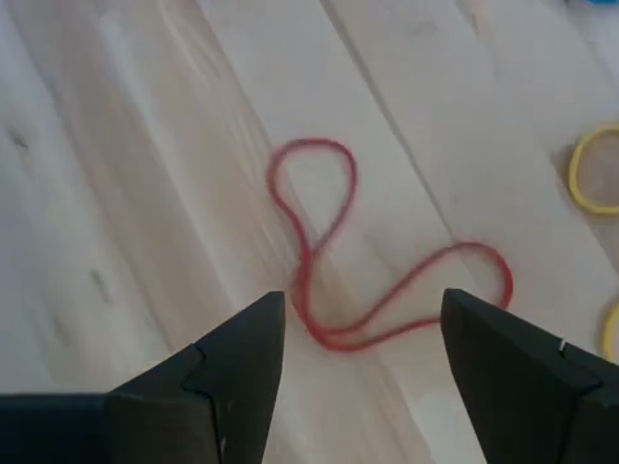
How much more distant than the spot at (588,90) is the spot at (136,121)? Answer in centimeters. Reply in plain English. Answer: Relative to the camera, the spot at (136,121) is deeper than the spot at (588,90) by 3.9 centimeters.
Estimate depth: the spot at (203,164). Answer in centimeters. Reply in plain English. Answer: The image puts the spot at (203,164) at a depth of 17.4 centimeters.
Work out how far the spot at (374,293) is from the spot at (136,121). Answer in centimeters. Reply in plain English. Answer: Straight-line distance, the spot at (374,293) to the spot at (136,121): 12.4 centimeters.
